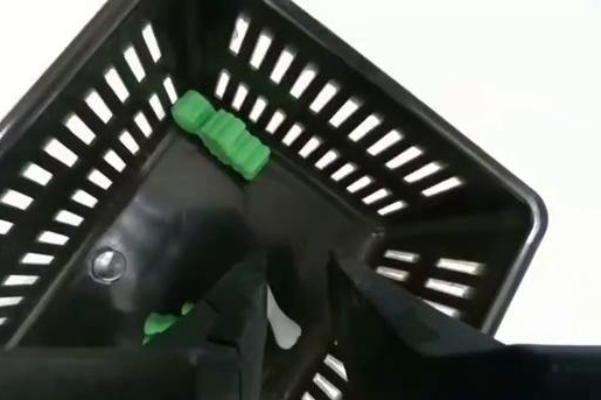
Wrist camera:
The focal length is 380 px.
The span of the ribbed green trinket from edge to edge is 1.4 centimetres.
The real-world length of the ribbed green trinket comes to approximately 3.5 centimetres.
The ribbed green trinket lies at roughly 12.0 centimetres from the camera.
